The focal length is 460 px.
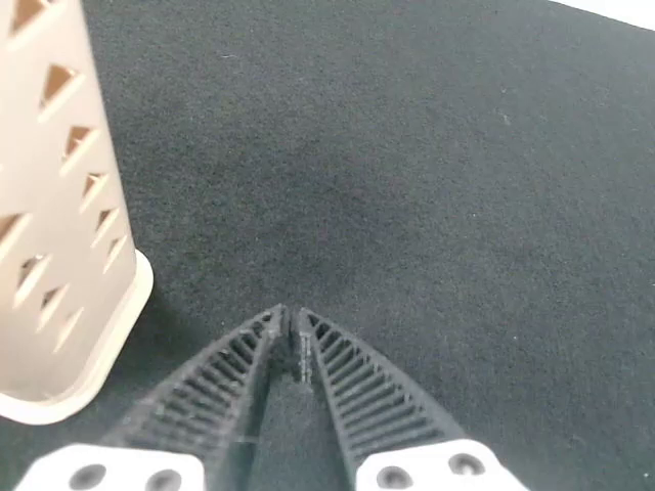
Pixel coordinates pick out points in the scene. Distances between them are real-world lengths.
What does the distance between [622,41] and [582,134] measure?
144 millimetres

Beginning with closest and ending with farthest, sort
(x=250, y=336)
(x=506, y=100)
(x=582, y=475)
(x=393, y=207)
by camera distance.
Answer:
(x=250, y=336) < (x=582, y=475) < (x=393, y=207) < (x=506, y=100)

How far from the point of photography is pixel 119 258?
176mm

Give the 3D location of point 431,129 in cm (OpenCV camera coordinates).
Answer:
(6.8, -6.8, 29.0)

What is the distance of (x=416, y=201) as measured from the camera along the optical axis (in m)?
0.26

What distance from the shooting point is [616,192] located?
299 mm

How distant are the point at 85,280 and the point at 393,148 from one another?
181mm

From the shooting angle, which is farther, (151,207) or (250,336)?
(151,207)

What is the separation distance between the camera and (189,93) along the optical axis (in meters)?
0.26

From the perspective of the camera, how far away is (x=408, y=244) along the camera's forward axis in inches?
9.42

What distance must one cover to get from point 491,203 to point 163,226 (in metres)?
0.18

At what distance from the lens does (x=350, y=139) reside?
26.9cm

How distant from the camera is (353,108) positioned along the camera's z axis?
0.28m

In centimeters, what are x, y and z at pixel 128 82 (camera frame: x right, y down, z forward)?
(-10.4, -8.4, 25.2)

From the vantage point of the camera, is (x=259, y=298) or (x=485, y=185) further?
(x=485, y=185)

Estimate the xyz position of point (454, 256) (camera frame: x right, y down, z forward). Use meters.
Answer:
(0.070, 0.009, 0.243)

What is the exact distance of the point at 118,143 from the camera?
0.758 ft

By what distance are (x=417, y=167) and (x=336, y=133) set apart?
0.05 meters

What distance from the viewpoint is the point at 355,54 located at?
31.0 cm

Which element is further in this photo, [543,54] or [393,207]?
[543,54]

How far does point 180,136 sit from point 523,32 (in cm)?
29.1

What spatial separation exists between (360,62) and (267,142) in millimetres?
100

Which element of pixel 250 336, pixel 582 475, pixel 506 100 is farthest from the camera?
pixel 506 100
